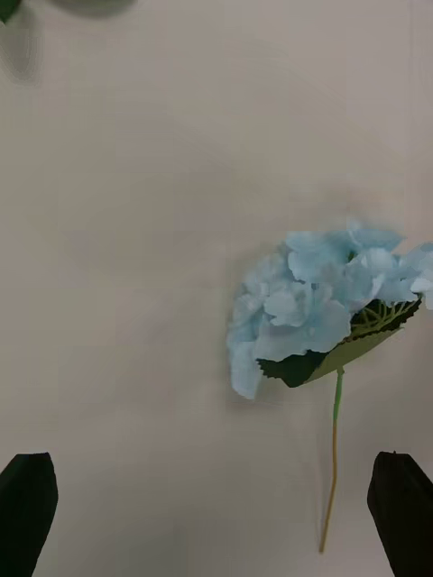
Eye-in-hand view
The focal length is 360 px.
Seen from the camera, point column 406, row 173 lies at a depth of thirty-eight centimetres.
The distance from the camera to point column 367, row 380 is thirty-five centimetres.
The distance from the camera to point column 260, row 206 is thirty centimetres.
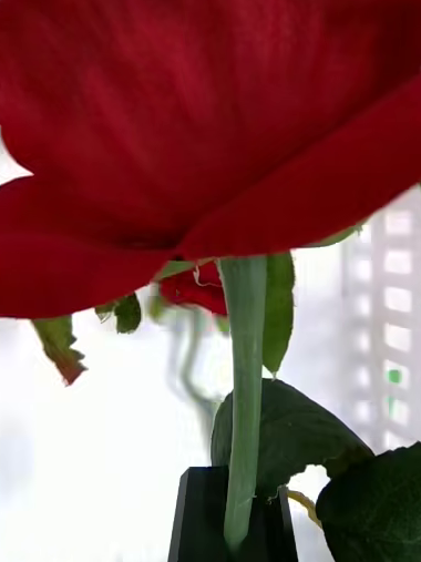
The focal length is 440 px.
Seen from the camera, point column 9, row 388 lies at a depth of twenty-four centimetres.
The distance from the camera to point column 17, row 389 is twenty-four centimetres.
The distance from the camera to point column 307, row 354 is twenty-nine centimetres.
